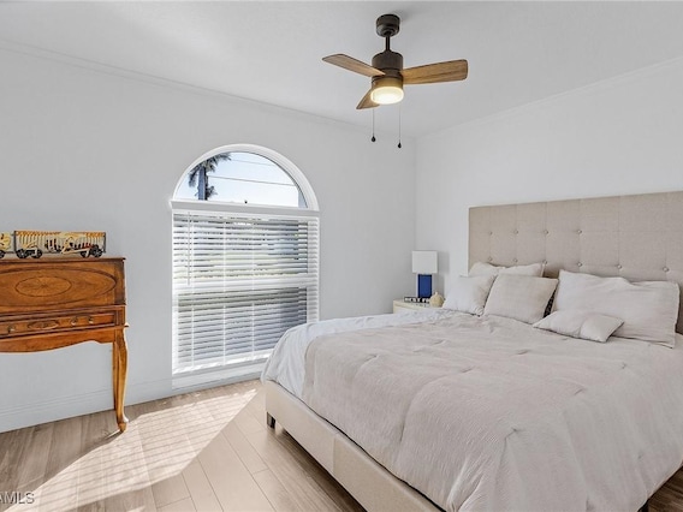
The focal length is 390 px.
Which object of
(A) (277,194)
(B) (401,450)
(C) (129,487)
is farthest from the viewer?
(A) (277,194)

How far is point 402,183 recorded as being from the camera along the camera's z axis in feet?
15.2

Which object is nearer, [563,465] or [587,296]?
[563,465]

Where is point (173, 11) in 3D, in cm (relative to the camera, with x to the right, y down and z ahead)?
(-93, -135, 211)

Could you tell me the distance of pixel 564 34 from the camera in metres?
2.34

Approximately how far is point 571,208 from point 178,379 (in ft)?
11.8

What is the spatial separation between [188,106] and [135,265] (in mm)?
1383

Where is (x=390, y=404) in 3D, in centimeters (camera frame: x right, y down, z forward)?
(21, 64, 168)

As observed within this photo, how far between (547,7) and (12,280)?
3380 millimetres

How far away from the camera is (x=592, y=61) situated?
8.81ft

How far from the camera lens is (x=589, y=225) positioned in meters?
3.05

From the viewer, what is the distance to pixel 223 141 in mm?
3399

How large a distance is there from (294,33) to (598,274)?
2783 millimetres

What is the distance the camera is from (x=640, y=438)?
165 cm

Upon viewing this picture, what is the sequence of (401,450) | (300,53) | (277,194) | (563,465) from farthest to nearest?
(277,194), (300,53), (401,450), (563,465)

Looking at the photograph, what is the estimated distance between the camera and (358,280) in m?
4.30

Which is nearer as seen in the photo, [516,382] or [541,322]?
[516,382]

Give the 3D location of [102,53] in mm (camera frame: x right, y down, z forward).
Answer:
(-1641, -1392, 2622)

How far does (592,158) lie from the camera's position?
123 inches

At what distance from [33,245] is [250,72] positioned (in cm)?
188

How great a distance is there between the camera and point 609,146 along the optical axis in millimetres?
3012

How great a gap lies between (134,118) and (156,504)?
104 inches

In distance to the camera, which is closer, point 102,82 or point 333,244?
point 102,82
